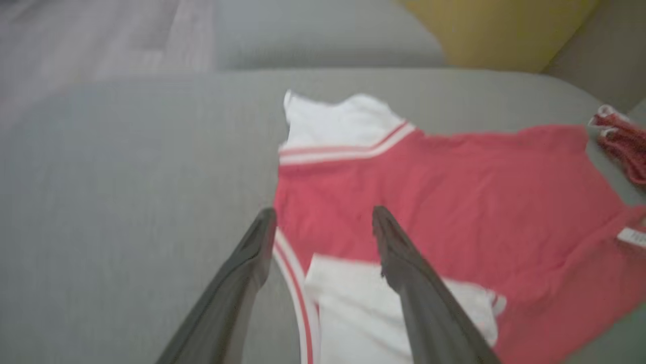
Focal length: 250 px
**Find which of the spot at (186, 173) and the spot at (437, 110) lies farther from the camera.**
the spot at (437, 110)

**What depth would a depth sensor at the camera report for the spot at (241, 180) in cm?**
about 22.6 cm

**Could you check if the spot at (527, 255) is closer to the camera than 10 cm? (Y/N)**
N

**Of the spot at (512, 36) and the spot at (572, 144), which is a longer way from the camera?**
the spot at (512, 36)

